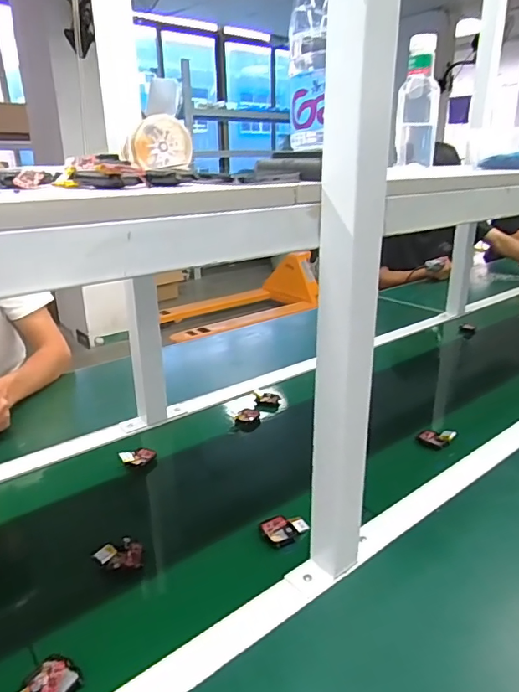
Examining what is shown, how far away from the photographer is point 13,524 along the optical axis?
105.1 cm

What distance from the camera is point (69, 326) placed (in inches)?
109.75

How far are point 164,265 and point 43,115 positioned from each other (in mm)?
2583

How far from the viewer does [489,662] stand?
45.9cm

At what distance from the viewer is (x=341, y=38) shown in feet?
1.25

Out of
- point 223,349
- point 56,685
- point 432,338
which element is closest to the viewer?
point 56,685

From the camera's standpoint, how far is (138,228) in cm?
33.8

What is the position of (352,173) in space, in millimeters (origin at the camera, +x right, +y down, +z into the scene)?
(75, -140, 402)

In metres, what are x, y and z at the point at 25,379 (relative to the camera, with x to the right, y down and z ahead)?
(-0.434, 0.063, 0.923)

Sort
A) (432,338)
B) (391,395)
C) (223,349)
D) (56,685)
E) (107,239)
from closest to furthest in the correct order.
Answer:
1. (107,239)
2. (56,685)
3. (223,349)
4. (432,338)
5. (391,395)

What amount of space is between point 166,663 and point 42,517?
700 millimetres

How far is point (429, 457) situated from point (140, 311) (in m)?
0.51

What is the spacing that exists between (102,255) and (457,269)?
116.1 cm

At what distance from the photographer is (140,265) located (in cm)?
34.6

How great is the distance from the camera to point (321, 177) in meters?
0.43

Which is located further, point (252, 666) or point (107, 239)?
point (252, 666)

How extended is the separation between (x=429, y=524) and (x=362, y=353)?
0.959 ft

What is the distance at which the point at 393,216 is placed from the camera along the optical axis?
2.614 feet

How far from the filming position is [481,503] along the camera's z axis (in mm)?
641

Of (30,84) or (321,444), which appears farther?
(30,84)

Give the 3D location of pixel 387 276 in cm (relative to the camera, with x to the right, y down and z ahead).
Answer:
(45.2, -24.3, 175.0)

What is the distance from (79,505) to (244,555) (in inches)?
24.66

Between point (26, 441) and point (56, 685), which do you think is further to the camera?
point (26, 441)
